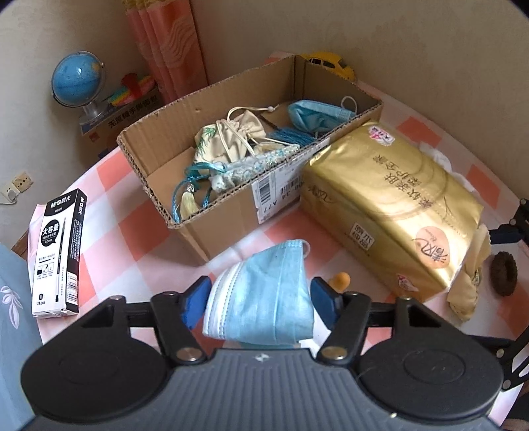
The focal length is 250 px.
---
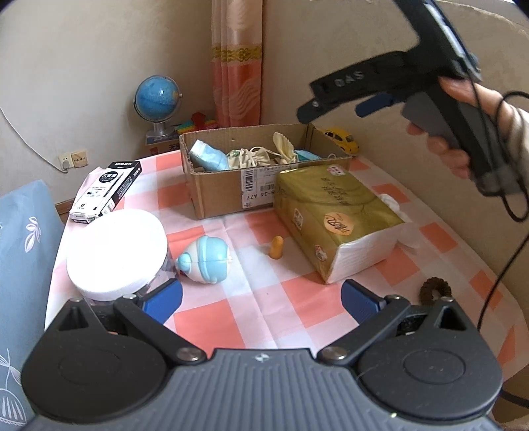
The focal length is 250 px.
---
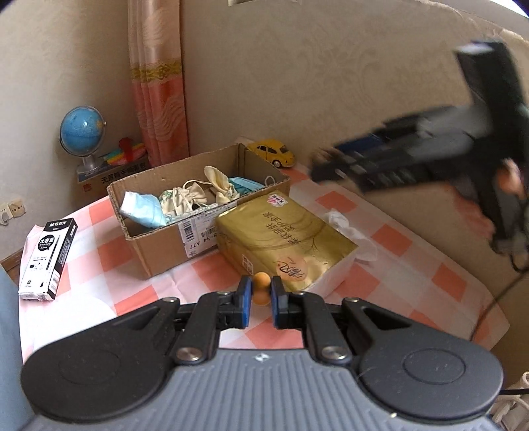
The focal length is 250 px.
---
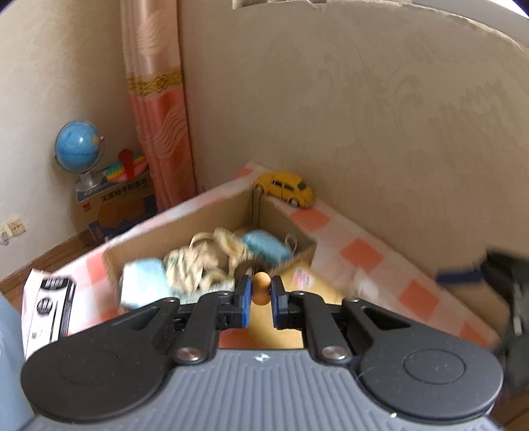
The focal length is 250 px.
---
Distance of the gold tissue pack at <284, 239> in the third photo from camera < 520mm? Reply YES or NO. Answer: YES.
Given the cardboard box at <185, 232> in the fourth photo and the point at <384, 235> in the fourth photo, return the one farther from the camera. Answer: Of the pair the cardboard box at <185, 232> in the fourth photo and the point at <384, 235> in the fourth photo, the one farther out is the point at <384, 235> in the fourth photo.
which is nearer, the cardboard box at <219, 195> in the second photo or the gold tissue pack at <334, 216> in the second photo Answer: Checking the cardboard box at <219, 195> in the second photo against the gold tissue pack at <334, 216> in the second photo, the one with less depth is the gold tissue pack.
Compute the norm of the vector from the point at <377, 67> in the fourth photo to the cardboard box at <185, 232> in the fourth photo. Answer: The vector from the point at <377, 67> in the fourth photo to the cardboard box at <185, 232> in the fourth photo has a length of 347mm.
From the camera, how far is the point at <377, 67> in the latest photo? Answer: Relative to the camera, the point at <377, 67> in the latest photo sits at a depth of 259mm.
